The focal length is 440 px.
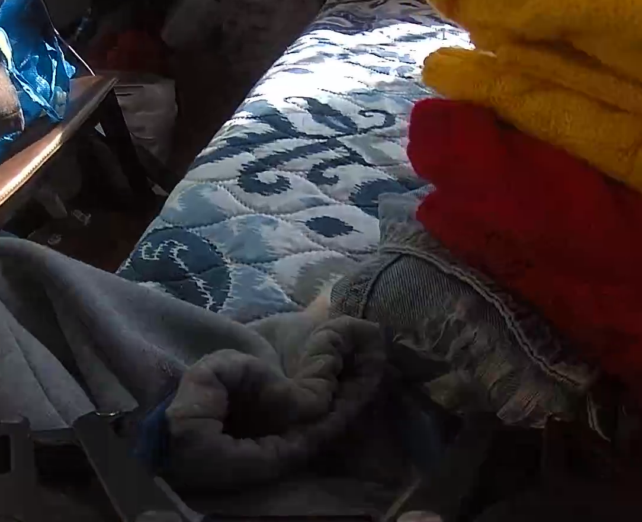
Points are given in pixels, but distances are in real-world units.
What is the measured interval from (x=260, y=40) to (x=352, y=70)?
2.467 ft

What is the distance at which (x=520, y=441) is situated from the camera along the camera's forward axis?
0.268ft

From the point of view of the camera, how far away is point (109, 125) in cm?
87.7

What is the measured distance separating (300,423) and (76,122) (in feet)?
2.65

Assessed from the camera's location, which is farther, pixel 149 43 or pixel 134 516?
pixel 149 43

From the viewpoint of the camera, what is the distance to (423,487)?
0.07 meters

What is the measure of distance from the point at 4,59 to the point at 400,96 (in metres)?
0.58

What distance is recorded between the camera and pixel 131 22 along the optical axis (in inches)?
46.75

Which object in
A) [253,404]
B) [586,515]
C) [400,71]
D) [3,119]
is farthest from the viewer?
[3,119]

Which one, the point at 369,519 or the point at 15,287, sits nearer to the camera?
the point at 369,519

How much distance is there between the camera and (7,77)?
0.51m

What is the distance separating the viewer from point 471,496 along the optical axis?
65 millimetres

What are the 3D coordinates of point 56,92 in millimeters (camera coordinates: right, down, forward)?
(-481, -322, 671)

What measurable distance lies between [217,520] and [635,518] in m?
0.07

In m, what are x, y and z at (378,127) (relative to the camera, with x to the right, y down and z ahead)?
(0.051, -0.117, 0.374)

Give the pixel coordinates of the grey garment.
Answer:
(63,335)

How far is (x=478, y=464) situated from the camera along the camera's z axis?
73 mm

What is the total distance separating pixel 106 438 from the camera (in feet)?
0.25
